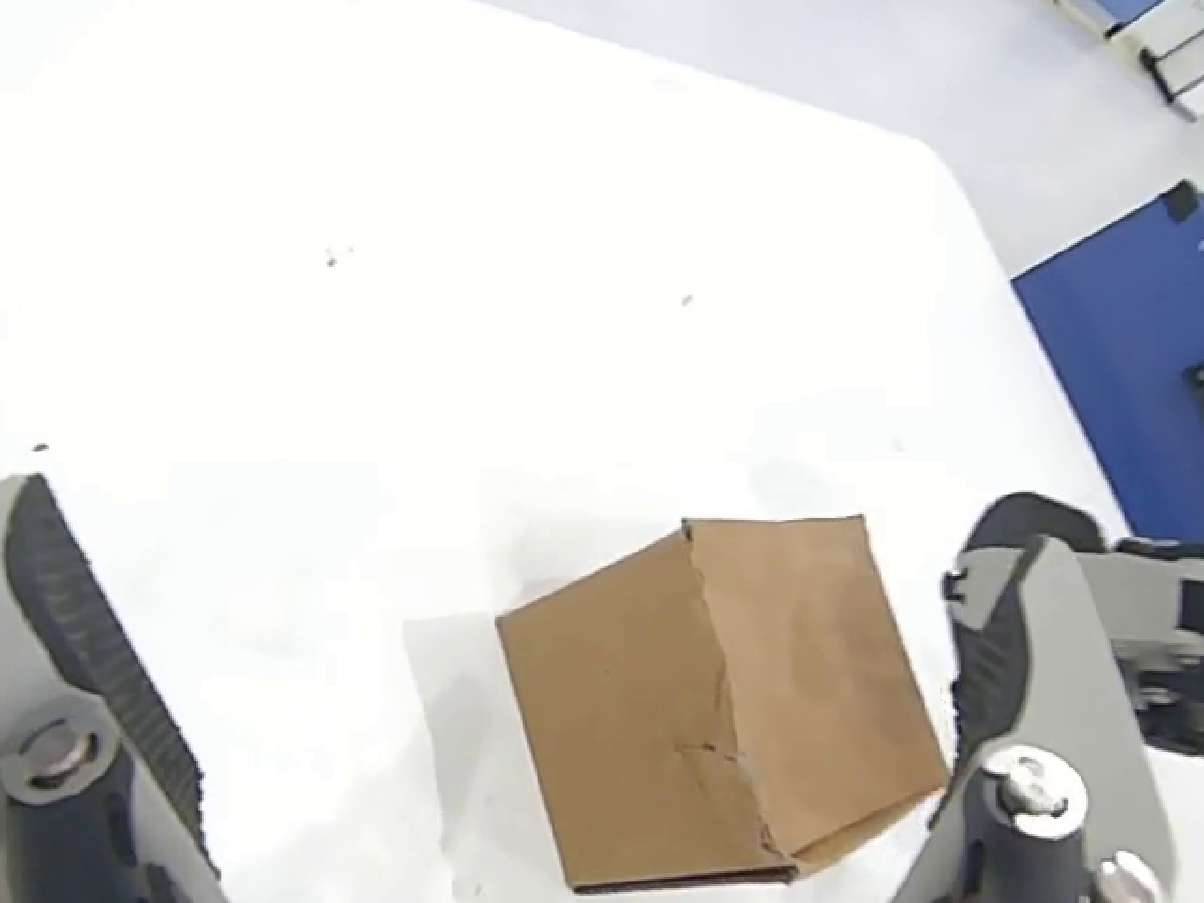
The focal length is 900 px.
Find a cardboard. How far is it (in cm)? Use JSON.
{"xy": [724, 715], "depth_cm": 21.1}
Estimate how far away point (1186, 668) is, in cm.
19.3
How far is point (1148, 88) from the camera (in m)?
5.38
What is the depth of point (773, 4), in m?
2.49
